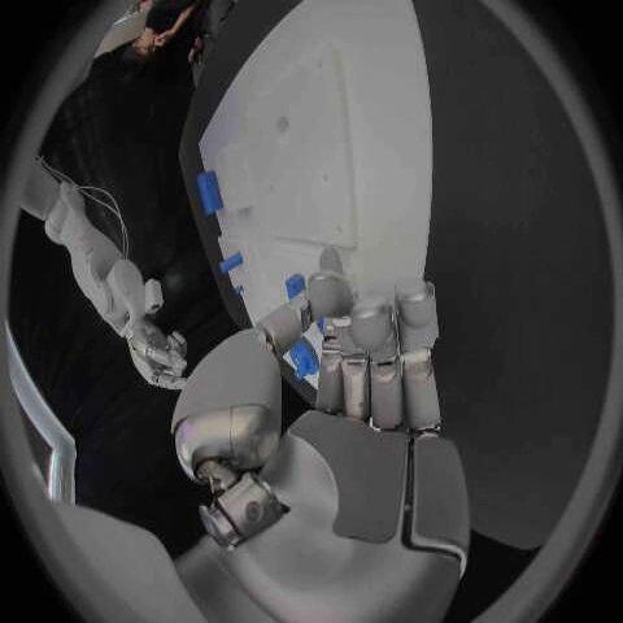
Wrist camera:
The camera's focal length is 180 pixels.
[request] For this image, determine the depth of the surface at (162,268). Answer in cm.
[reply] 54.5 centimetres
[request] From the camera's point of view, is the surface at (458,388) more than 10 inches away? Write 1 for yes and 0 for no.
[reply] 0
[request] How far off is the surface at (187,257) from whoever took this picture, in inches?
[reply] 24.0 inches
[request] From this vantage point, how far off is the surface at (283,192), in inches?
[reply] 5.6 inches
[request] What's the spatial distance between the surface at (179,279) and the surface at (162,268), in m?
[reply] 0.088 metres
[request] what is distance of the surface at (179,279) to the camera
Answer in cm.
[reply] 62.1 centimetres
